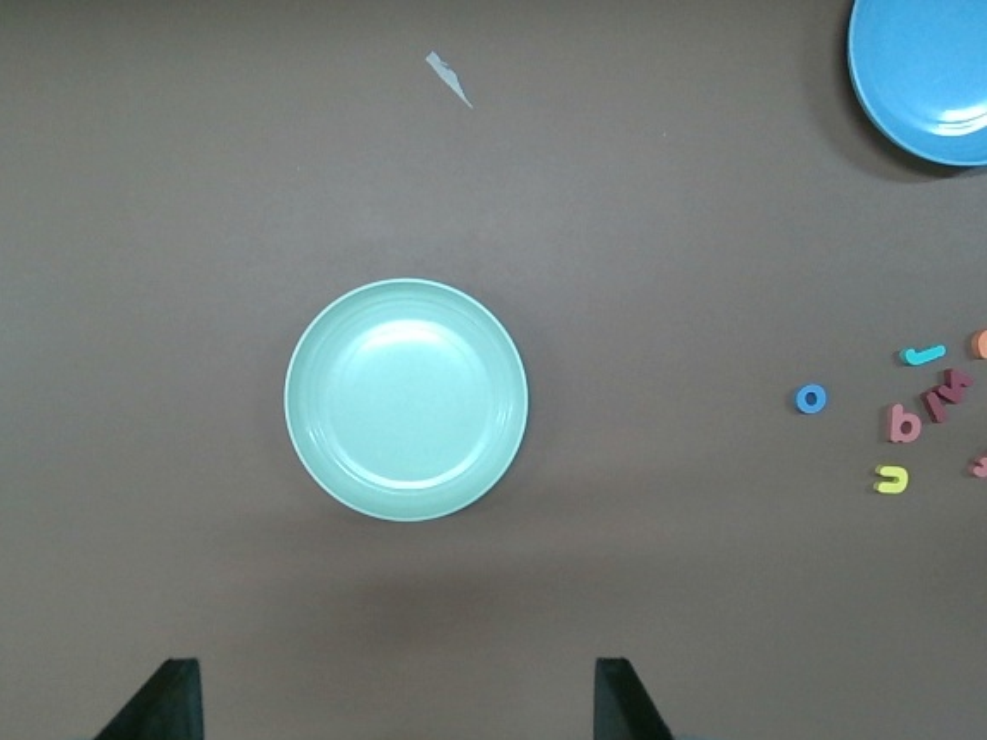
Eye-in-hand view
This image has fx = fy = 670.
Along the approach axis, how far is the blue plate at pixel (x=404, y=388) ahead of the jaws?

Roughly 40.1 cm.

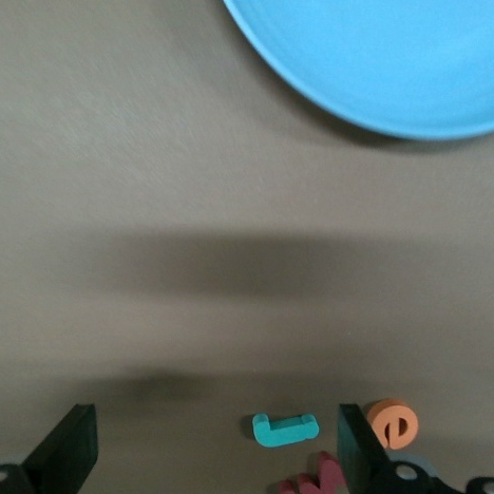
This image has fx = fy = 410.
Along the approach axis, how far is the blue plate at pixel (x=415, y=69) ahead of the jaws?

Roughly 3.2 cm.

